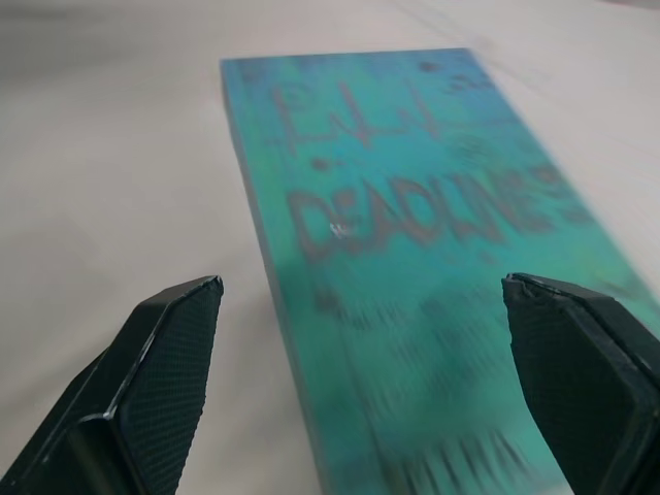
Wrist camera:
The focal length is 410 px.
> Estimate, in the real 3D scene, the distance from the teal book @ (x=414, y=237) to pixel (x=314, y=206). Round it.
The vector from the teal book @ (x=414, y=237) to pixel (x=314, y=206) has a length of 4 cm.
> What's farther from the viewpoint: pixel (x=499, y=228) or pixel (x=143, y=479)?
As for pixel (x=499, y=228) and pixel (x=143, y=479), the farther away is pixel (x=499, y=228).
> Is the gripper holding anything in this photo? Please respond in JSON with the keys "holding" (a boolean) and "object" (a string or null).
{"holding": false, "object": null}
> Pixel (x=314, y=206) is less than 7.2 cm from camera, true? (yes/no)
No
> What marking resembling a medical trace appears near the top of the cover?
A jagged line resembling a heartbeat trace appears near the top of the cover.
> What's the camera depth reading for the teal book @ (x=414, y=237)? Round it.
From where the picture was taken, the teal book @ (x=414, y=237) is about 17 cm away.
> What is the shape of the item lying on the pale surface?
The item is rectangular.
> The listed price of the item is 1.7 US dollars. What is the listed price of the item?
The listed price of the item is 1.7 US dollars.
